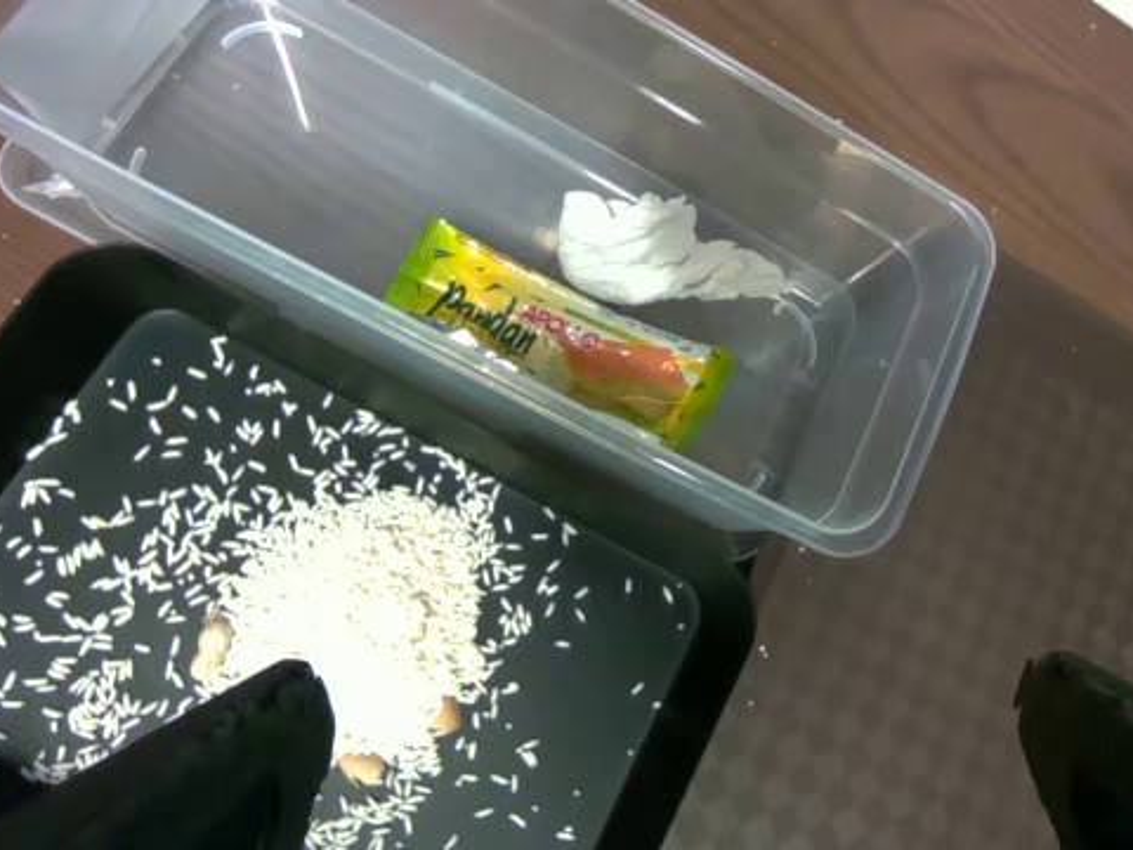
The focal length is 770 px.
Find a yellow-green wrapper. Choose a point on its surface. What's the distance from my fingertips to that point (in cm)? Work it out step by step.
Where the fingertips would meet: at (662, 697), depth ≈ 9.5 cm
Yellow-green wrapper: at (650, 376), depth ≈ 31.0 cm
Ahead = object depth - fingertip depth = 31.0 - 9.5 = 21.5 cm
Right of the fingertips ≈ -0.7 cm
Down from the fingertips ≈ -5.3 cm
Distance = √(ahead² + right² + down²) = √(21.5² + (-0.7)² + (-5.3)²) = 22.2 cm
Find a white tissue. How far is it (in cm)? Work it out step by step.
Position in the image: (633, 258)
Edges: (557, 246), (756, 253)
Size in pixels = √((756 - 557)² + (253 - 246)²) = 199 px
True size ≈ 8.3 cm
Distance = focal length · true size / size in pixels = 770 · 8.3 / 199 = 32.1 cm
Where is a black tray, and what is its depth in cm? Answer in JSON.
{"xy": [121, 317], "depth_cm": 28.1}
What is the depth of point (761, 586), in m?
0.32
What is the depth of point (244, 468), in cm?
28.5
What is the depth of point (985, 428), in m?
0.37
